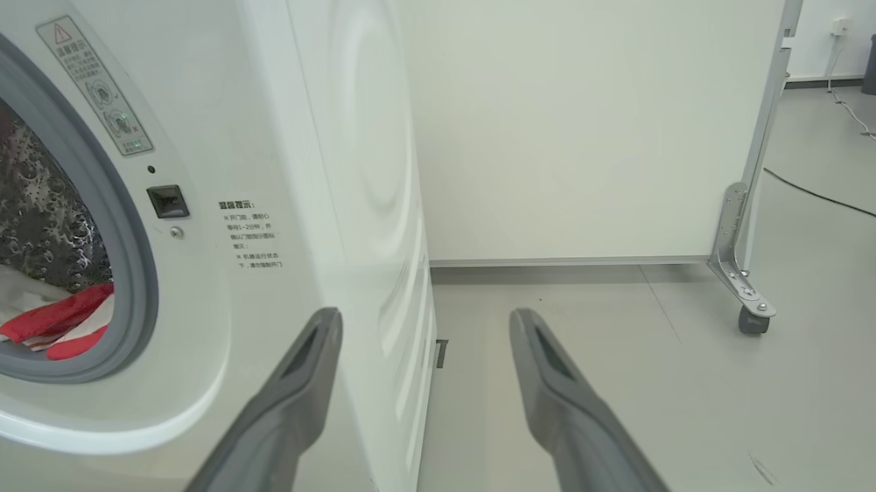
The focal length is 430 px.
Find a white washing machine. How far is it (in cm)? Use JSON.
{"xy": [68, 91], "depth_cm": 24.9}
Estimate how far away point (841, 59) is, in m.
2.28
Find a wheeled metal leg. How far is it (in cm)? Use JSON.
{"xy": [756, 314], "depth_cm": 74.4}
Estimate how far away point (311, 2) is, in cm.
27.4
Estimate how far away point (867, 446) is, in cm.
56.6
